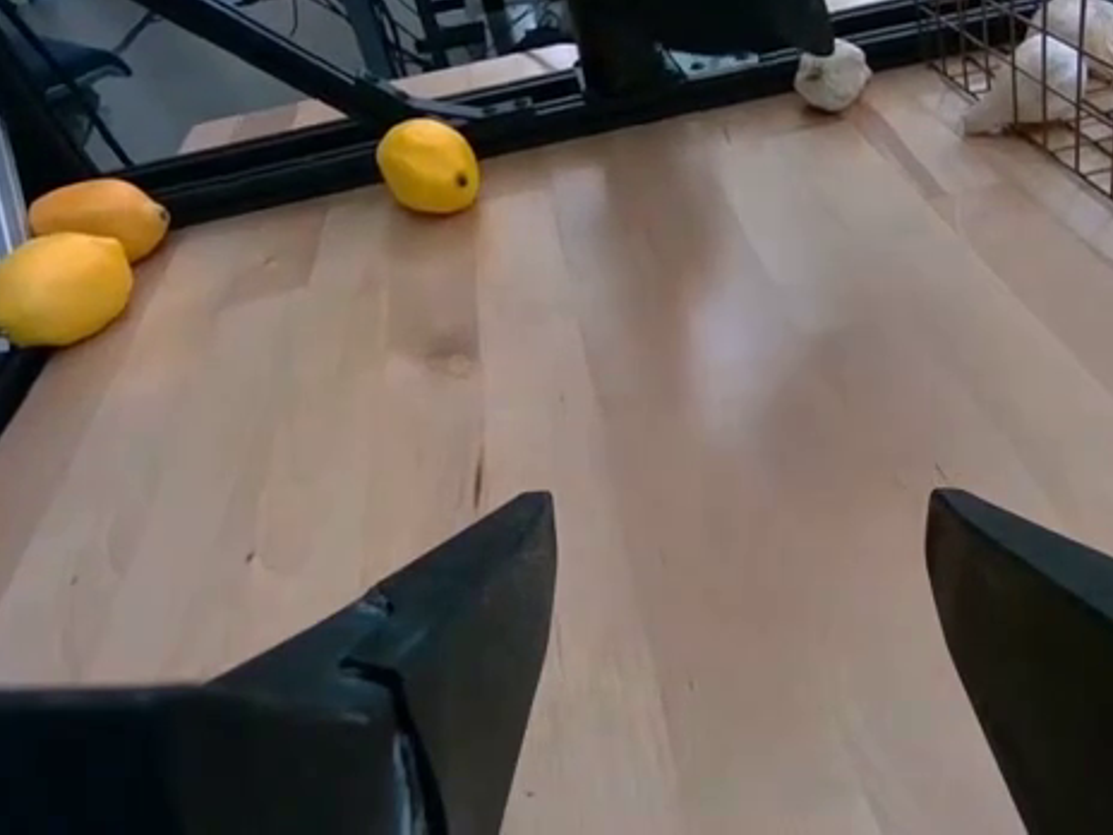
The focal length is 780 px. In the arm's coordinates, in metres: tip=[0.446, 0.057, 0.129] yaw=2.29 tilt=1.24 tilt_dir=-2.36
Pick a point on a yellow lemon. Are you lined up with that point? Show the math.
Yellow lemon: pixel (425, 154)
Spot straight below the gripper: below the image
Gap right in the image ≈ -0.159 m
Gap up in the image ≈ 0.357 m
Image right, in the arm's axes = (cos(yaw), sin(yaw)) = (cos(2.29), sin(2.29)) = (-0.659, 0.752)
Image up, in the arm's axes = (-sin(yaw), cos(yaw)) = (-0.752, -0.659)
Move = gap right × image right + gap up × image up = -0.159 × (-0.659, 0.752) + 0.357 × (-0.752, -0.659) = (-0.164, -0.355) m
Target = tip + move = (0.446, 0.057) + (-0.164, -0.355) = (0.282, -0.298) m
Length of the move = √((-0.164)² + (-0.355)²) = 0.391 m
Lined up (within 0.02 m)? 0.391 ≥ 0.02, so no
